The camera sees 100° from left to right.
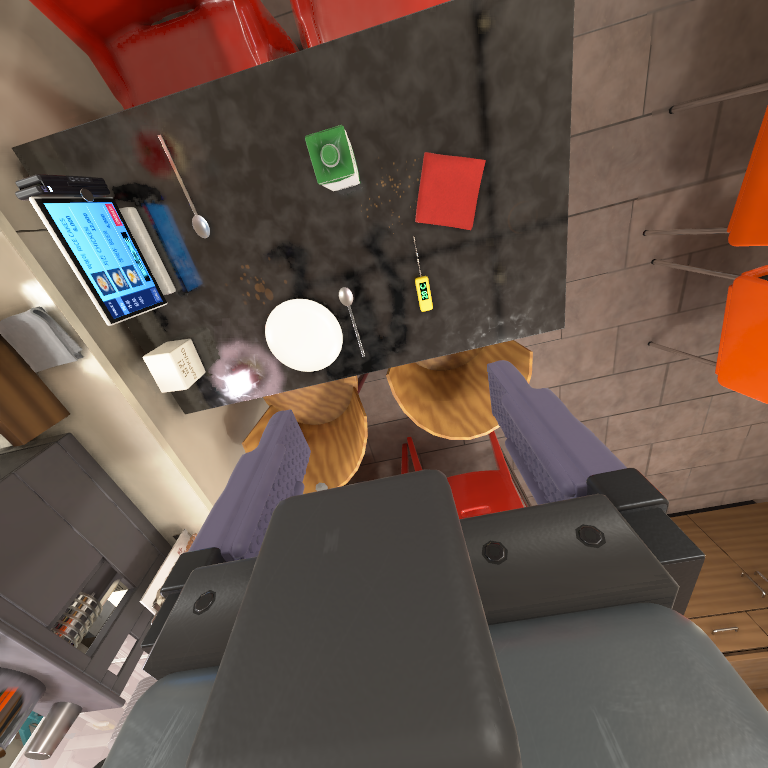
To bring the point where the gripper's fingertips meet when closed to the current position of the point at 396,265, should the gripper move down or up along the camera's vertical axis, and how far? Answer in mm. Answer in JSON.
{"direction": "up", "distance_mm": 320}

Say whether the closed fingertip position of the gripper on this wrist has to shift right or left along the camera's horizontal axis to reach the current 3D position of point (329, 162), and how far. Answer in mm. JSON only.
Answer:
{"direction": "left", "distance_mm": 94}

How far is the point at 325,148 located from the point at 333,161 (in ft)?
0.07

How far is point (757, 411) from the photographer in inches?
78.03

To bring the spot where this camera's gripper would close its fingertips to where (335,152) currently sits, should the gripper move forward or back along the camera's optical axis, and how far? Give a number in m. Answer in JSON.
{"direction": "forward", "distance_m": 0.359}

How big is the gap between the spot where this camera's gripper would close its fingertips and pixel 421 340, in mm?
786

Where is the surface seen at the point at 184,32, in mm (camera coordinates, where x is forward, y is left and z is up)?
(849, 532, 938)

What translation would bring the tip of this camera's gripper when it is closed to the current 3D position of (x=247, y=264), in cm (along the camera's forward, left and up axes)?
(65.9, 35.5, 32.0)

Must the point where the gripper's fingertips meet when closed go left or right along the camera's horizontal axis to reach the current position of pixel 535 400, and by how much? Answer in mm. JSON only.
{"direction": "right", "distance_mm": 49}

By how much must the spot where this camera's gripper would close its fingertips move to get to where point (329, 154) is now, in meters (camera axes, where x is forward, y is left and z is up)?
(0.360, 0.093, 0.387)

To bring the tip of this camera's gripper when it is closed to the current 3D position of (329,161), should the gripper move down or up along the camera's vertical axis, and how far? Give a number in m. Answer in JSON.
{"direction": "up", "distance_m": 0.378}

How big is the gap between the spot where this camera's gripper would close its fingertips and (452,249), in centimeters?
76.1

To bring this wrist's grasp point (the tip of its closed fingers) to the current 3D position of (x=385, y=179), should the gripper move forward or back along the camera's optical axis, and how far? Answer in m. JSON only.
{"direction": "forward", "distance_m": 0.577}

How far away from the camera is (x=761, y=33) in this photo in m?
1.17

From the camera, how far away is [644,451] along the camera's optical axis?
2120mm

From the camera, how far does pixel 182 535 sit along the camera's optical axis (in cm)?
107.1

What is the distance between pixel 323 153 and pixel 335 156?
2.0 cm

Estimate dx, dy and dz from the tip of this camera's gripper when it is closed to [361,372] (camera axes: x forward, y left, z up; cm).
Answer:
(81.2, 7.3, 4.8)

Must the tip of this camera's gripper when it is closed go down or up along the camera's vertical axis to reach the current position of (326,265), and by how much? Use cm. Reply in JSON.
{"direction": "up", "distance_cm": 31.9}

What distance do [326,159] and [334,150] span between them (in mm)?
18
